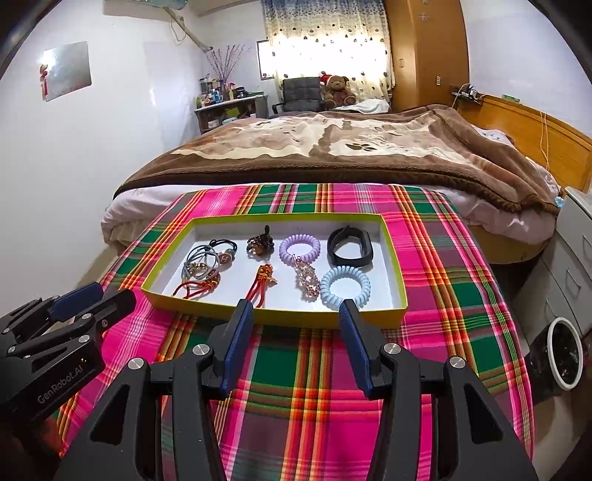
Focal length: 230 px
Query: what is distance of the shallow yellow-rimmed tray located at (281, 317) to the camera
Result: It's 7.7 inches away.
Query: I need to know: is the spot at pixel (131, 165) nearer the camera than the spot at pixel (333, 267) is? Answer yes or no.
Result: no
Query: Looking at this photo, what's the depth of the crystal clip located at (307, 279)?
Result: I'd say 9.6 inches.
Query: what depth is the spot at pixel (261, 93) at
Result: Somewhere near 86.0 inches.
Query: Distance of the spot at pixel (158, 152) from the lens?
Result: It's 62.6 inches away.
